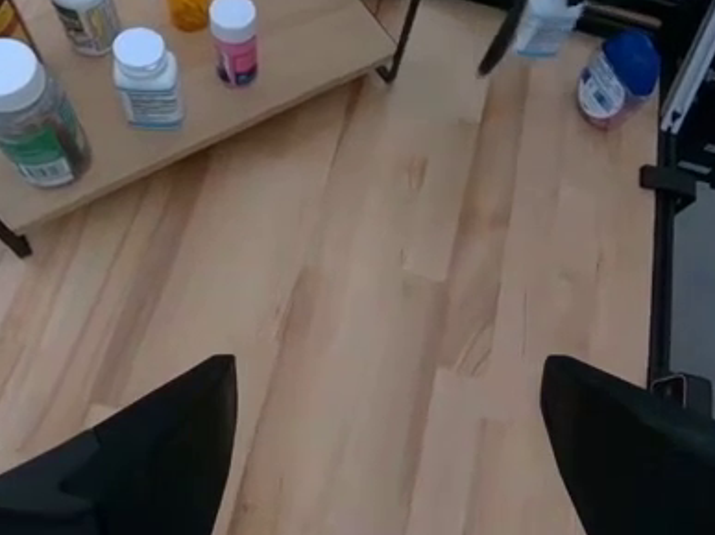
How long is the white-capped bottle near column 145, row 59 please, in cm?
about 8.5 cm
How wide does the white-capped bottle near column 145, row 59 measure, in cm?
about 5.1 cm
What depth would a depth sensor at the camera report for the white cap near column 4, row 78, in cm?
about 40.2 cm
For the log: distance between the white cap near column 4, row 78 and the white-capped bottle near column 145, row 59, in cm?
about 10.1 cm
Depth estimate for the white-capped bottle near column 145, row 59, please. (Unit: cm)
about 45.9 cm
